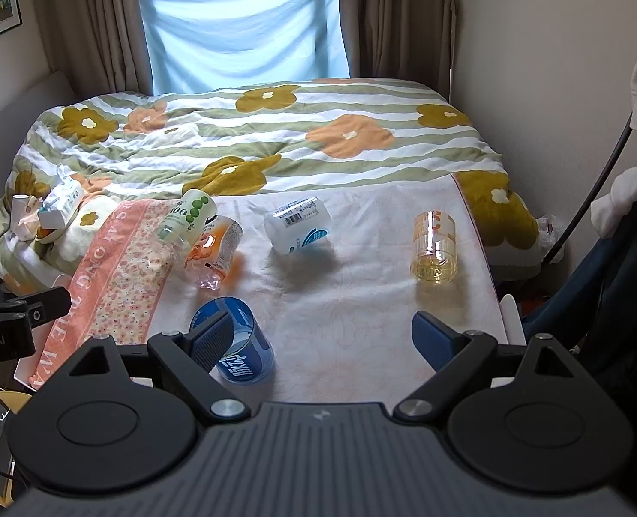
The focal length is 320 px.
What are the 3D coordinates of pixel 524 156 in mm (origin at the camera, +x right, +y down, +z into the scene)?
(706, -336, 886)

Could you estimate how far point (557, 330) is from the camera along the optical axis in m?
0.401

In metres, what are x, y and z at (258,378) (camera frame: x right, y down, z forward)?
(-0.063, 0.127, 0.316)

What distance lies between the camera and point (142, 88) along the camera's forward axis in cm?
145.6

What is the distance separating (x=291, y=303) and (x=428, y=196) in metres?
0.287

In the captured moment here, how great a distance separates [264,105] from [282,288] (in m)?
1.014

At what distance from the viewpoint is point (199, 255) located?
37.0 cm

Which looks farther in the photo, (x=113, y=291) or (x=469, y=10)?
(x=469, y=10)

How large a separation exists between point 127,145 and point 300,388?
1252mm

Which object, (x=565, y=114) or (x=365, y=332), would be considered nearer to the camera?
(x=365, y=332)

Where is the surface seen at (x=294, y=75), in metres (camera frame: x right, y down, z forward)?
(-0.133, -1.010, 1.557)

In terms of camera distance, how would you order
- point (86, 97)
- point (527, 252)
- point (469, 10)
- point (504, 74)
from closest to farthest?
point (527, 252)
point (504, 74)
point (469, 10)
point (86, 97)

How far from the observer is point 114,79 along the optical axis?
1.302 meters

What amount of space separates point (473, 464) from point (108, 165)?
1.355 m

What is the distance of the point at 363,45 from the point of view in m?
1.348

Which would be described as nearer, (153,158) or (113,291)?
(113,291)

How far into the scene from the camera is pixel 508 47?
0.800 metres

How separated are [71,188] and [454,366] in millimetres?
1116

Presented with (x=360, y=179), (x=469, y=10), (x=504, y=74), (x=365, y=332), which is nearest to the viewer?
(x=365, y=332)

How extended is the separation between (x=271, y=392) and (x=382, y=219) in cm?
29.5

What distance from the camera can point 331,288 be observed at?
40.3 centimetres

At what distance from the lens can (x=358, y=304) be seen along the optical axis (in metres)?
0.384

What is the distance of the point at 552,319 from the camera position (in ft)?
1.315
